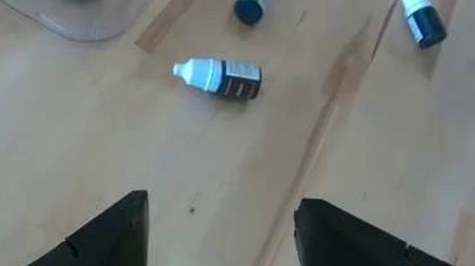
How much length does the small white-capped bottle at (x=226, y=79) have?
approximately 1.9 in
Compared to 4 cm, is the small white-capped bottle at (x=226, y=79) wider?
no
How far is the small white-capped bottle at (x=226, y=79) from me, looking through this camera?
approximately 8.7 in
